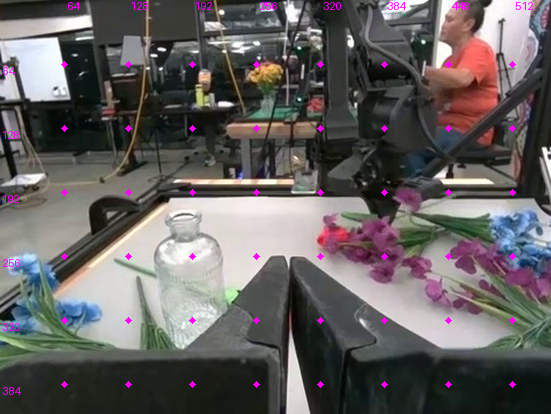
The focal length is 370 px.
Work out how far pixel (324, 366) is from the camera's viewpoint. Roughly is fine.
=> 7 cm.
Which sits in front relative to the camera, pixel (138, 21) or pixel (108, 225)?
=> Pixel (108, 225).
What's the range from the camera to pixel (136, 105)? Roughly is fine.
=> 413 cm.
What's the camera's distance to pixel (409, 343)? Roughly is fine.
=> 6 cm.
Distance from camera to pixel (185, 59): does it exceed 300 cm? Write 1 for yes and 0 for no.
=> 1
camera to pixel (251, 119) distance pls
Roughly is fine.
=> 223 cm.
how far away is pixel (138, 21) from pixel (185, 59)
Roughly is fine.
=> 70 cm.
